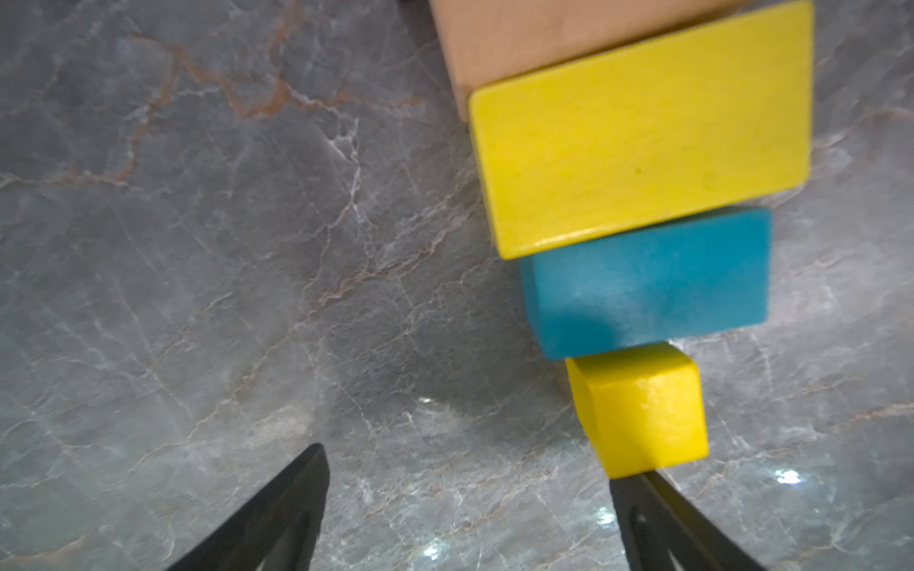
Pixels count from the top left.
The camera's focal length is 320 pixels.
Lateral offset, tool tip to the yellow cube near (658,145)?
Right: 3.5 centimeters

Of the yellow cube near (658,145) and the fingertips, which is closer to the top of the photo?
The yellow cube near (658,145)

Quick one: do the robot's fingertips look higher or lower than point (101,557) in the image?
Higher

